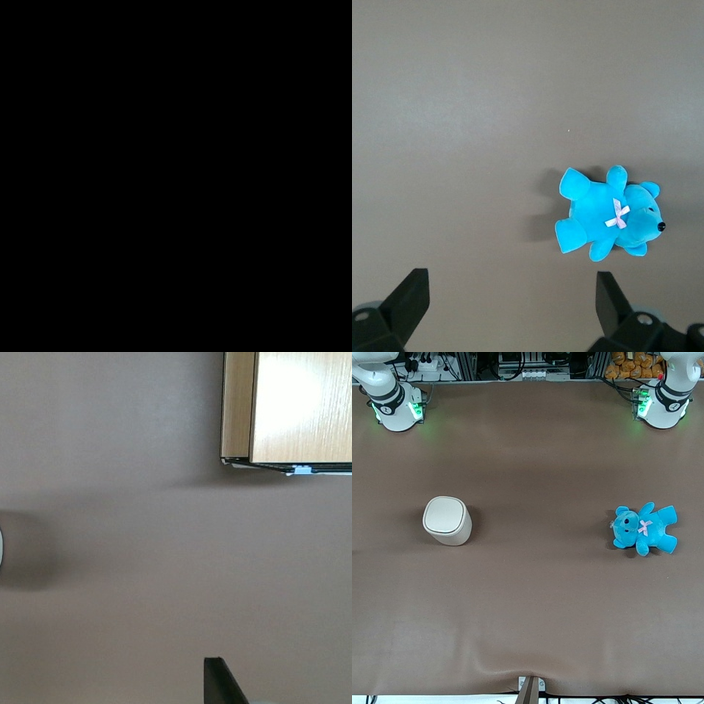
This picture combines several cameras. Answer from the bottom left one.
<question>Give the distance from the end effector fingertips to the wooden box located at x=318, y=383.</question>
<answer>41.2 centimeters</answer>
